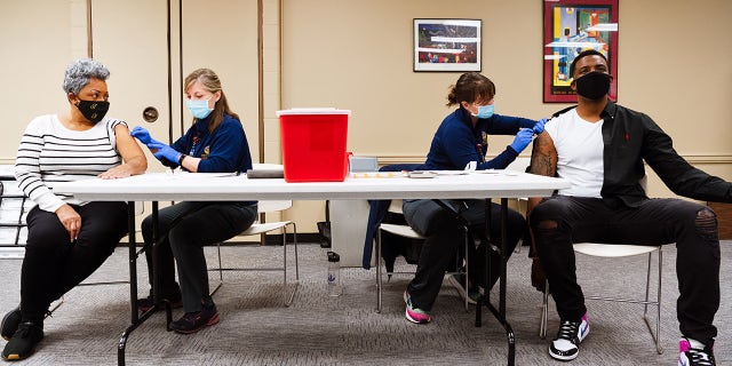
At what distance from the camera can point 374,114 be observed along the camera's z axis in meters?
4.16

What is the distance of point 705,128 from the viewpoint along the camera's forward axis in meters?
4.31

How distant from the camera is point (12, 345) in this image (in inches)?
74.3

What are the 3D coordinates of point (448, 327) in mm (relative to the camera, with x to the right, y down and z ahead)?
(354, 618, 2232)

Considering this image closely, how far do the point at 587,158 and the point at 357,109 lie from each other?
2.29 meters

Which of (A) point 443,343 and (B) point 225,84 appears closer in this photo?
(A) point 443,343

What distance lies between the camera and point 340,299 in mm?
2674

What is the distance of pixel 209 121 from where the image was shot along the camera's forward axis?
229 centimetres

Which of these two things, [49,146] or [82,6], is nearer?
[49,146]

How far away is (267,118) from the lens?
4059mm

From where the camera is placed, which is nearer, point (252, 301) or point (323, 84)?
point (252, 301)

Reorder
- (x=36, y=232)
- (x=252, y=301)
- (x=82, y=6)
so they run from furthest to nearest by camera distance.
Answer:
(x=82, y=6), (x=252, y=301), (x=36, y=232)

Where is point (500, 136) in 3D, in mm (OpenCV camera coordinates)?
(1077, -371, 4188)

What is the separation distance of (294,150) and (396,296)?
1.34 metres

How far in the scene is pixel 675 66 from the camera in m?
4.27

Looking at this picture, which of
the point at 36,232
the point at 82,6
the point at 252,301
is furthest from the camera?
the point at 82,6

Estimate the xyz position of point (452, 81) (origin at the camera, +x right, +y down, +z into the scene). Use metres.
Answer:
(0.68, -0.80, 4.14)

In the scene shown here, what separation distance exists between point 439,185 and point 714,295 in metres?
1.00

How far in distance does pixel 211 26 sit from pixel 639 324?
3424 millimetres

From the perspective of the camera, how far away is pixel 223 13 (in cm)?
396

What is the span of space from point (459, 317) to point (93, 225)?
62.5 inches

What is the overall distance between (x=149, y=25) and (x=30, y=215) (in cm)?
229

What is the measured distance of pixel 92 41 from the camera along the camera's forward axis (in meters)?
3.90
